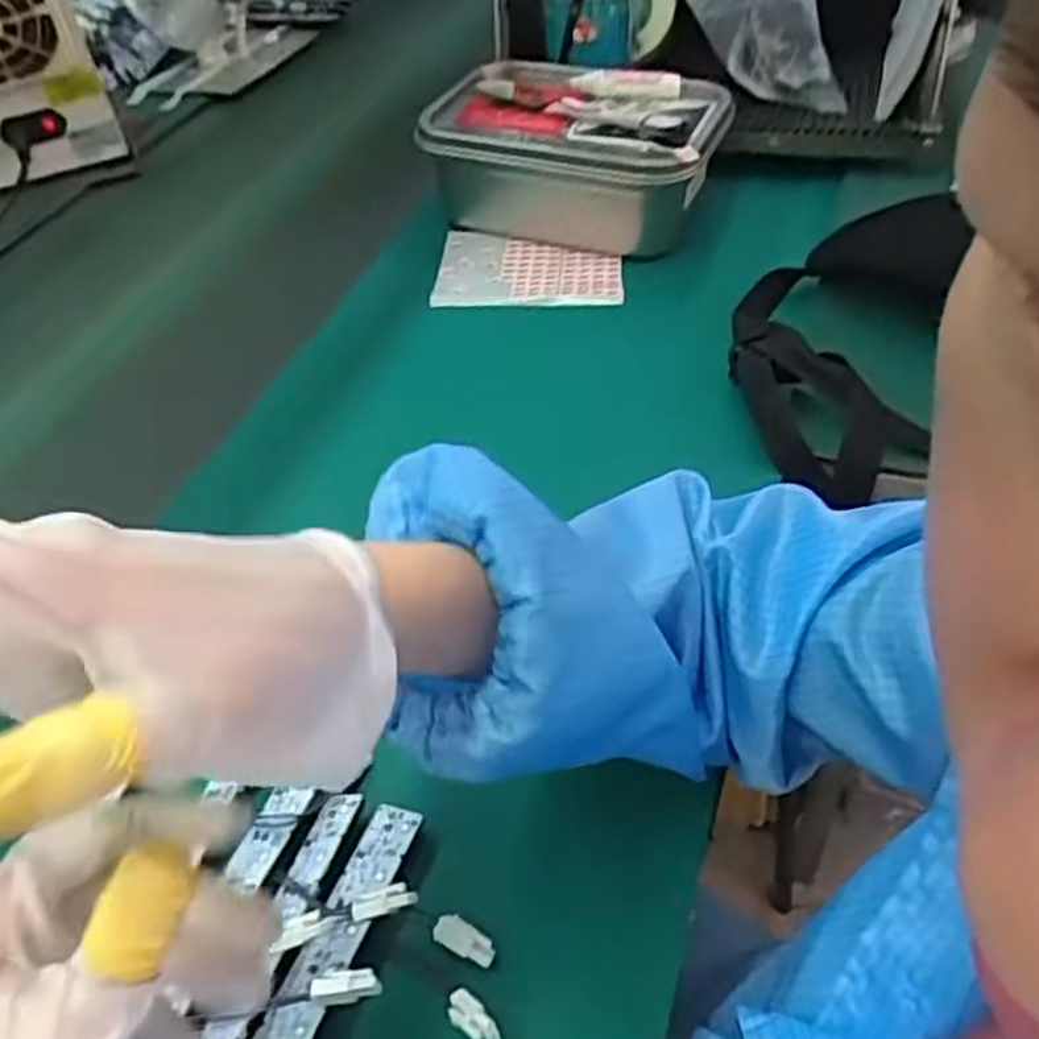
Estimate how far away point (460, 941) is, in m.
0.37
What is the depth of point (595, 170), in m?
0.73
